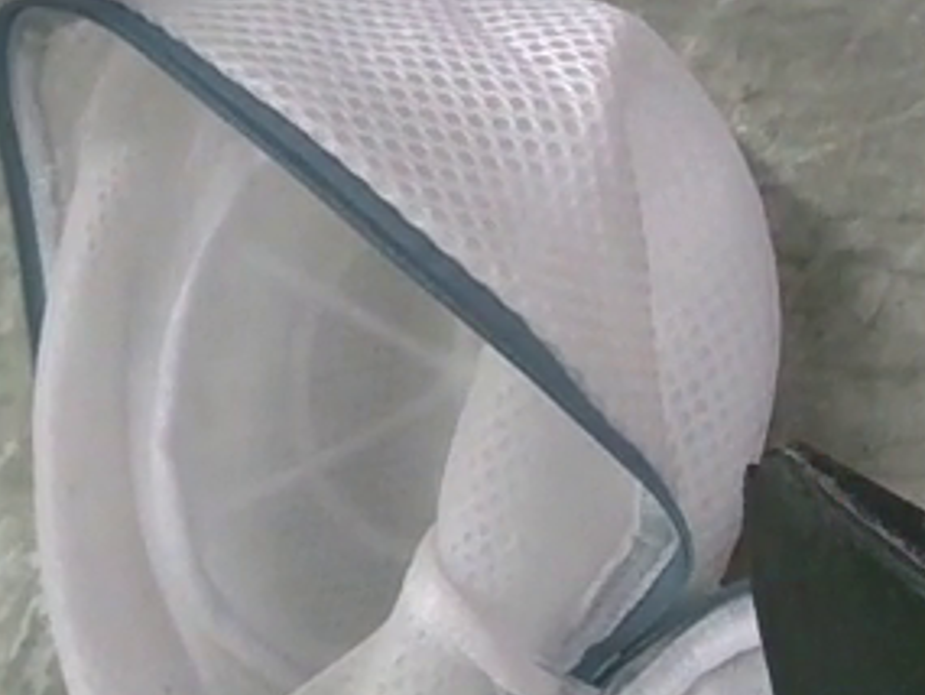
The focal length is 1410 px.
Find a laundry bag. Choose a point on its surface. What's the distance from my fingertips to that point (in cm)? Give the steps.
Where the fingertips would meet: pixel (341, 467), depth ≈ 14.9 cm
Laundry bag: pixel (394, 238), depth ≈ 22.8 cm
Ahead = object depth - fingertip depth = 22.8 - 14.9 = 7.9 cm
Right of the fingertips ≈ 0.6 cm
Down from the fingertips ≈ -2.7 cm
Straight-line distance = sqrt(ahead^2 + right^2 + down^2) = sqrt(7.9^2 + 0.6^2 + (-2.7)^2) = 8.4 cm
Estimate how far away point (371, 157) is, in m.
0.231
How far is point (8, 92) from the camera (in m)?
0.299
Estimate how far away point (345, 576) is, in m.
0.333
